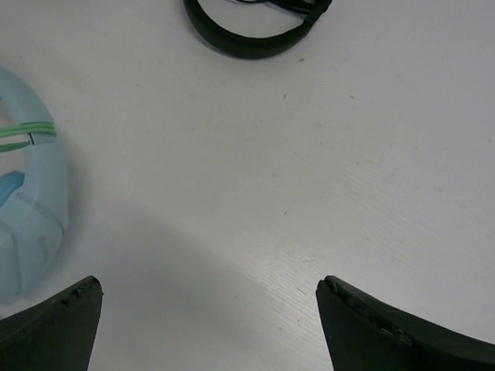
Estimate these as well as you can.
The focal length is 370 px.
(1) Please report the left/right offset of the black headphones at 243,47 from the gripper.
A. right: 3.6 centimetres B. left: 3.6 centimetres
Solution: A.
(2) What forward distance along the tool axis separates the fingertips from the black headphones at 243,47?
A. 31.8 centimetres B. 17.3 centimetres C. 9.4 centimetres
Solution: A.
